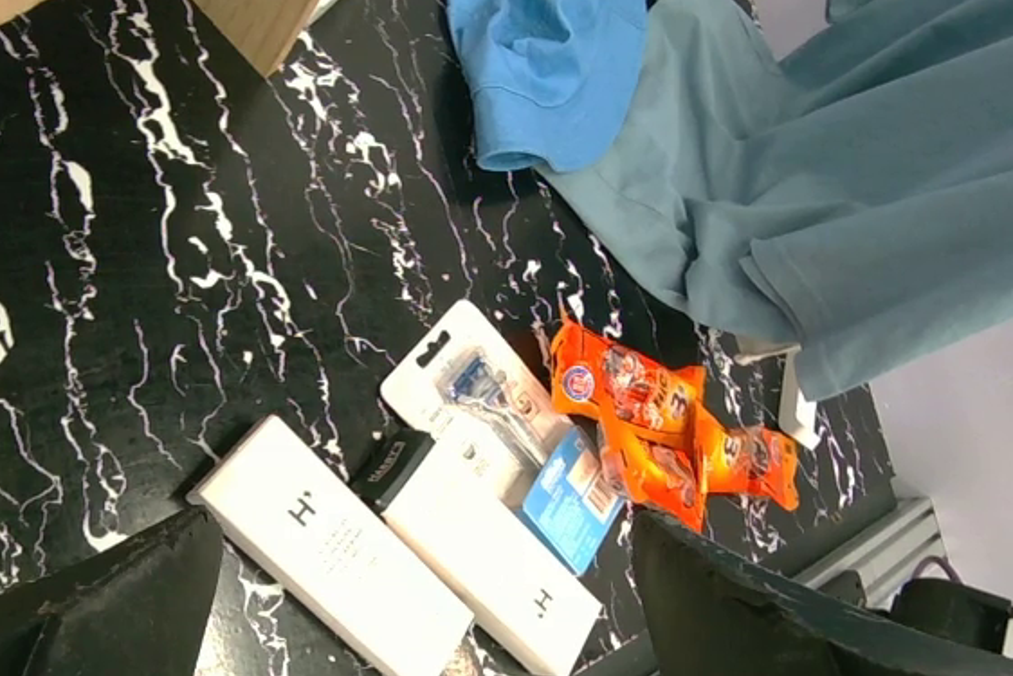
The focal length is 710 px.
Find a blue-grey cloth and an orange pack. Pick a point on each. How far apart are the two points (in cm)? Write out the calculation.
Blue-grey cloth: pixel (815, 199), depth: about 58.4 cm
Orange pack: pixel (750, 460), depth: about 59.3 cm
Difference across the image: about 22.5 cm
Depth difference = 59.3 - 58.4 = 0.9 cm
Distance = sqrt(difference across the image^2 + depth difference^2) = sqrt(22.5^2 + 0.9^2) = 22.5 cm
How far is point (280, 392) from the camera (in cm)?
40.4
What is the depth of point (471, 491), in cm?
42.1
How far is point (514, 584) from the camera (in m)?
0.429
